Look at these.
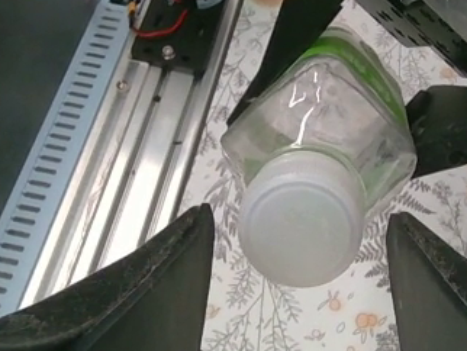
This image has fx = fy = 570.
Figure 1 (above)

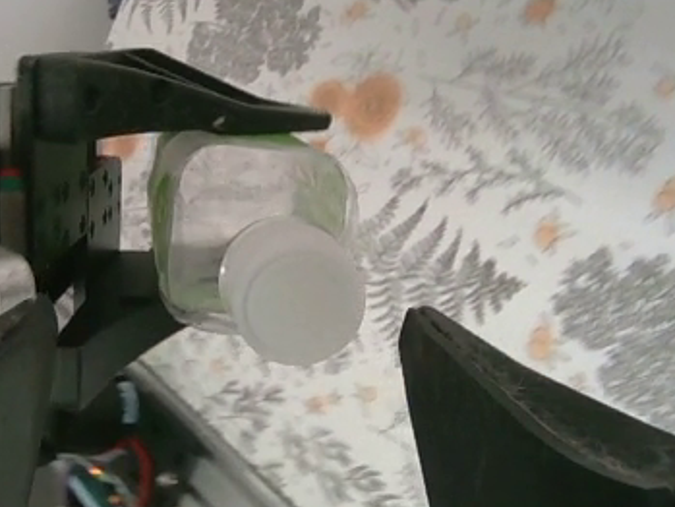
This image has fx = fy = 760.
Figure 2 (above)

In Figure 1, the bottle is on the right.
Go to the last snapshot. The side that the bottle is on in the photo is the left.
